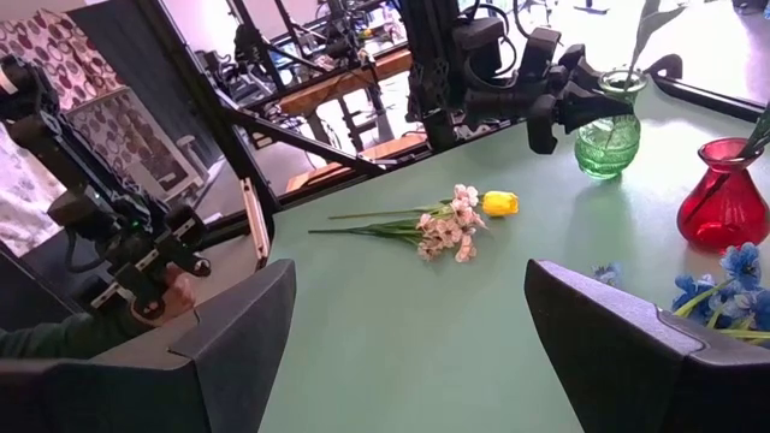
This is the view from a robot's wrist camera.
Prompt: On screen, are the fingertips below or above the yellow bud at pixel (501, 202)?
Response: below

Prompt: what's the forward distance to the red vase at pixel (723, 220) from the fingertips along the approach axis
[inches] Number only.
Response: 9.3

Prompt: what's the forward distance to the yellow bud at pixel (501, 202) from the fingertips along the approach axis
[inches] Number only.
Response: 15.6

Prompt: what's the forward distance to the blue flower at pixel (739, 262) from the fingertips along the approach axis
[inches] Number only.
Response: 5.0

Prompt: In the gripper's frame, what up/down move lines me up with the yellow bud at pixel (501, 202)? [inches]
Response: down: 4.5

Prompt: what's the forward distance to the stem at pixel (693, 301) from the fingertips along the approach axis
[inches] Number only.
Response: 5.4

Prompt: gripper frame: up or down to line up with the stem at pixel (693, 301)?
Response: down

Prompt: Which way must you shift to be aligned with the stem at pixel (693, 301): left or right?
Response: right

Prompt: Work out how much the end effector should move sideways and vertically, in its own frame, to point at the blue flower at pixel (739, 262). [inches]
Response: right: 8.6, down: 2.5

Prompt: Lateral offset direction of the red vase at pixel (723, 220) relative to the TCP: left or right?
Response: right

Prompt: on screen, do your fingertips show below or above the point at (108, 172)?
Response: below

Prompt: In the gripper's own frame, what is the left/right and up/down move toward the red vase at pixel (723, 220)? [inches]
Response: right: 11.9, down: 3.0

